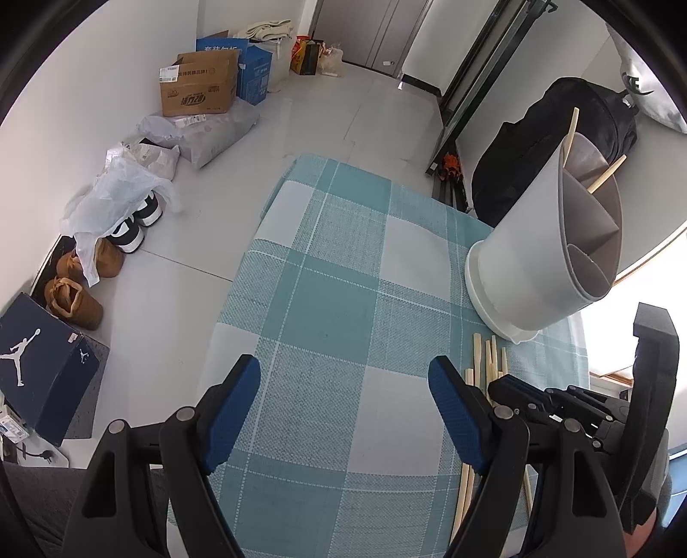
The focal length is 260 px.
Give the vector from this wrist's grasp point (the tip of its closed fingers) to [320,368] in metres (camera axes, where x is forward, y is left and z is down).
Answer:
(0.035, 0.014, 0.014)

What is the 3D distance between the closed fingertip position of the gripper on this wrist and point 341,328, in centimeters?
5.2

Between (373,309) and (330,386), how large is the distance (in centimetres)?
6.6

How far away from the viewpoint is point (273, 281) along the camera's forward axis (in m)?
0.182

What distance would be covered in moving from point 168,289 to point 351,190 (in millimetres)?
545

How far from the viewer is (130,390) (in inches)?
16.96

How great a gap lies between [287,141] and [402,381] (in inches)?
39.16

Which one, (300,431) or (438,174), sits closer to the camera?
(300,431)

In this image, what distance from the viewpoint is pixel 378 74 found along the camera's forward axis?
1.622 meters

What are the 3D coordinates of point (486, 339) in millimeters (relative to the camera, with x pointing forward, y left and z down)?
(213, -130, 43)

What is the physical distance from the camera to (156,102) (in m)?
0.583

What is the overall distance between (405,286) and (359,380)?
8.7cm

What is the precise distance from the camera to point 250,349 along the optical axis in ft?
0.516

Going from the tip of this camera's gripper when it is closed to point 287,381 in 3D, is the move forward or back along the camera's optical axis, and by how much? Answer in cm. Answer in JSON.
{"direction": "forward", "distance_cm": 2.5}

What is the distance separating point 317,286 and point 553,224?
6.81 inches

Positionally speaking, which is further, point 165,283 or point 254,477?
point 165,283

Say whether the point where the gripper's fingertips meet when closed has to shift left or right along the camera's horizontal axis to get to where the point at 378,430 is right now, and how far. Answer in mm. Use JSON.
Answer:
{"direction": "right", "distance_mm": 23}

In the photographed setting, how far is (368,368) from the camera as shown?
0.572 ft

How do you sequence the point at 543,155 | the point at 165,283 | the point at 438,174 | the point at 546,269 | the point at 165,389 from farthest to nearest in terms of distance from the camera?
the point at 438,174
the point at 165,283
the point at 165,389
the point at 543,155
the point at 546,269

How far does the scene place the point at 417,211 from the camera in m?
0.260

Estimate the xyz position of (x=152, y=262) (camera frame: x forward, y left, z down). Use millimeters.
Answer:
(564, 501, -79)

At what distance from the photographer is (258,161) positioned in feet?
2.635

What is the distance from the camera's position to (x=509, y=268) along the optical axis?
17.6 cm

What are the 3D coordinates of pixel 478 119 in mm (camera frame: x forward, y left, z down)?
(923, -633, -812)

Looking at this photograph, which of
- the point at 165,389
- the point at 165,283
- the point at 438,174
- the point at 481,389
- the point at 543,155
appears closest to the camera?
the point at 481,389

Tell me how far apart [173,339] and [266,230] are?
0.483m
